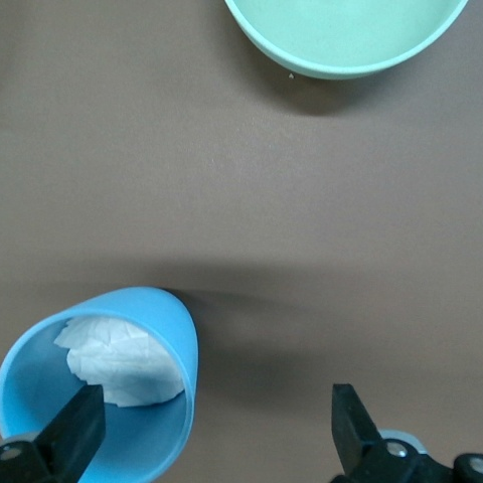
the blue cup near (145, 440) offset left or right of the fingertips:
37 mm to the left
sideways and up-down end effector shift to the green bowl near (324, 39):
58 mm to the right / 178 mm up
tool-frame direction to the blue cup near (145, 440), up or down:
down
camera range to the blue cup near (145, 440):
187 mm
